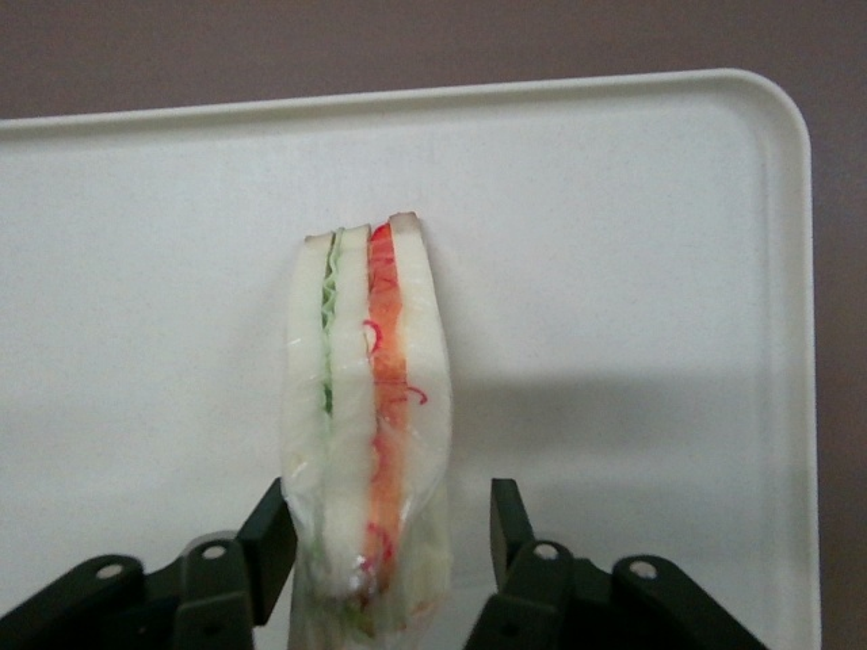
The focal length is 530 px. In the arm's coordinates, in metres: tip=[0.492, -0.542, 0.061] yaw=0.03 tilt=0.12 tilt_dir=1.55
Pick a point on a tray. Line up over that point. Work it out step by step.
Tray: pixel (650, 270)
Where the gripper would land: (398, 500)
Offset right in the image: about 0.102 m
Offset up in the image: about 0.075 m
Image right, in the arm's axes = (cos(yaw), sin(yaw)) = (cos(0.03), sin(0.03)) = (1.000, 0.030)
Image up, in the arm's axes = (-sin(yaw), cos(yaw)) = (-0.030, 1.000)
Move = offset right * image right + offset up * image up = 0.102 * (1.000, 0.030) + 0.075 * (-0.030, 1.000) = (0.100, 0.078) m
New position = tip + move = (0.492, -0.542) + (0.100, 0.078) = (0.592, -0.464) m
Distance to move = sqrt(0.100^2 + 0.078^2) = 0.127 m
Lined up already (within 0.02 m)? 0.127 >= 0.02, so no
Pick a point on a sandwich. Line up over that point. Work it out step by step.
Sandwich: pixel (367, 419)
Where the gripper would land: (398, 500)
Offset right in the image: about -0.006 m
Offset up in the image: about 0.030 m
Image right, in the arm's axes = (cos(yaw), sin(yaw)) = (cos(0.03), sin(0.03)) = (1.000, 0.030)
Image up, in the arm's axes = (-sin(yaw), cos(yaw)) = (-0.030, 1.000)
Move = offset right * image right + offset up * image up = -0.006 * (1.000, 0.030) + 0.030 * (-0.030, 1.000) = (-0.007, 0.030) m
New position = tip + move = (0.492, -0.542) + (-0.007, 0.030) = (0.485, -0.512) m
Distance to move = sqrt((-0.007)^2 + 0.030^2) = 0.031 m
Lined up already (within 0.02 m)? 0.031 >= 0.02, so no
